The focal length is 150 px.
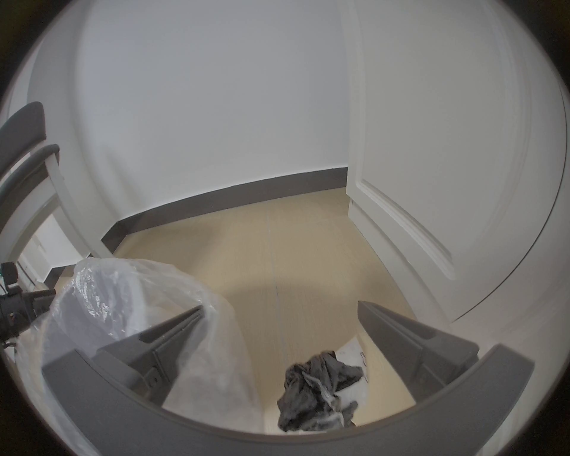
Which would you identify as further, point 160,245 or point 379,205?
point 160,245

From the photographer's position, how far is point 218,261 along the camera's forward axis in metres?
0.41

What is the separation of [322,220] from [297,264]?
18.9 cm

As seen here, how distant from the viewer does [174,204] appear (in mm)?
569

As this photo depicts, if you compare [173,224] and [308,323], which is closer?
[308,323]

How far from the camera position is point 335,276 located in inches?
13.00

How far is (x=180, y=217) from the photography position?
608 millimetres

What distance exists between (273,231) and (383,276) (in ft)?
1.08

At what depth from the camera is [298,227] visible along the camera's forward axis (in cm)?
48.1

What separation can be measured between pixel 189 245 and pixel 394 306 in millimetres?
607

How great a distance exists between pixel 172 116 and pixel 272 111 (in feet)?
1.13

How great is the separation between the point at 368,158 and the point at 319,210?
27.1 cm

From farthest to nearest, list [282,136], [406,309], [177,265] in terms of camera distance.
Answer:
[282,136]
[177,265]
[406,309]

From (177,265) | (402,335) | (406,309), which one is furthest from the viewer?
(177,265)

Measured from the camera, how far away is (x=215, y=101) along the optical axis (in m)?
0.38

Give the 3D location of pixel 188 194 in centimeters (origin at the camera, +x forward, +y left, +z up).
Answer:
(56.0, 39.7, 14.1)

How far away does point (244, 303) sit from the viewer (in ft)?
1.00

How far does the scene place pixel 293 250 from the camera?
40.8 centimetres

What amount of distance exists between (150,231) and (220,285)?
559 mm

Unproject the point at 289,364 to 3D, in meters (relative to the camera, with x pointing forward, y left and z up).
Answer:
(0.207, -0.008, -0.229)

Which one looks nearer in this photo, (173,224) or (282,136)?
(282,136)

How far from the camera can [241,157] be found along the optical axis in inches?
20.26

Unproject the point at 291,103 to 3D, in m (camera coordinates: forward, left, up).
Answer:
(0.424, -0.021, 0.417)
